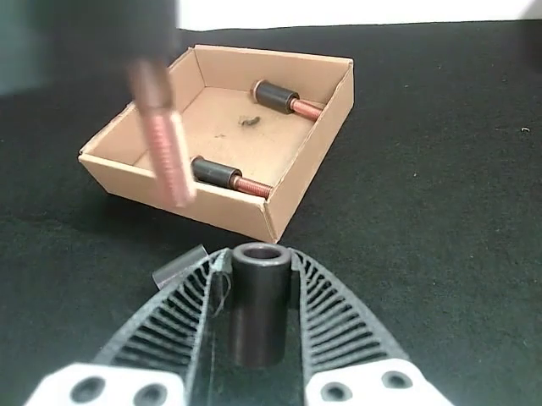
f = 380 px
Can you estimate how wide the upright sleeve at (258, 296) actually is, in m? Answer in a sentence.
The upright sleeve at (258, 296) has a width of 0.018m.

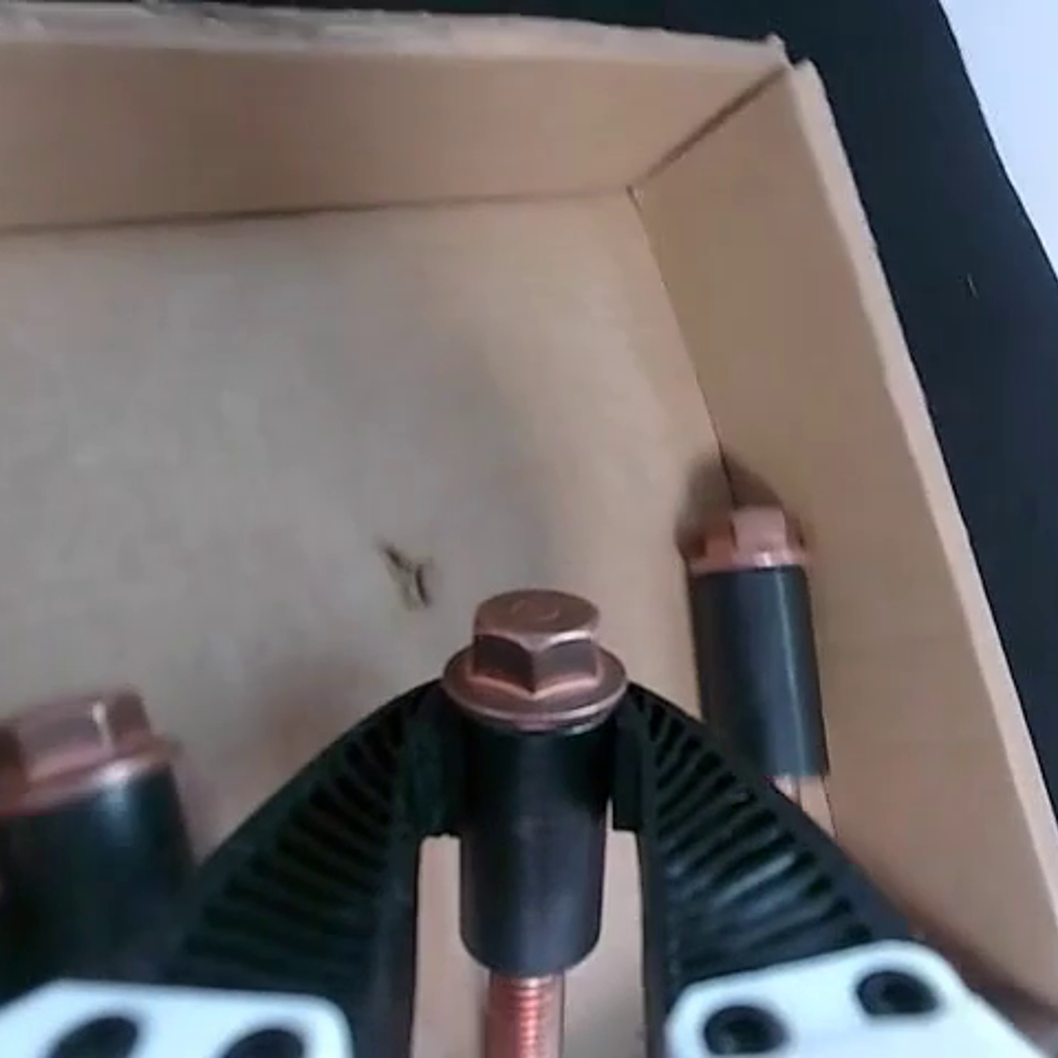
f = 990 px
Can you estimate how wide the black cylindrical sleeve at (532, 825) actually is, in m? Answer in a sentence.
The black cylindrical sleeve at (532, 825) has a width of 0.017m.

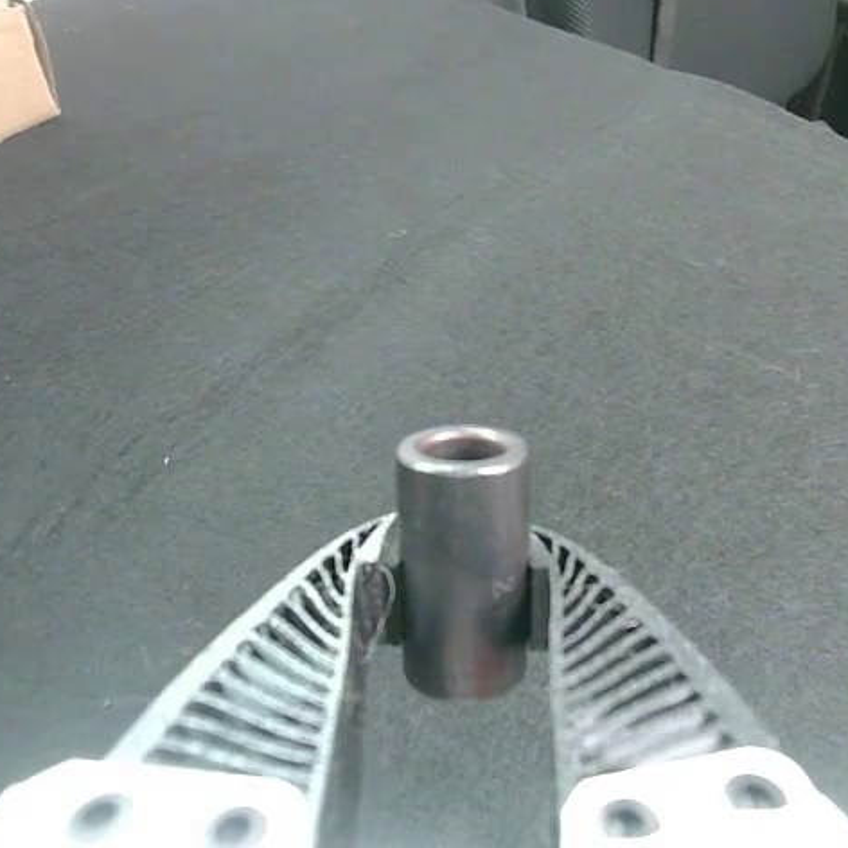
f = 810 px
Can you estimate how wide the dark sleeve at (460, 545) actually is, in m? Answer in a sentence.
The dark sleeve at (460, 545) has a width of 0.019m.

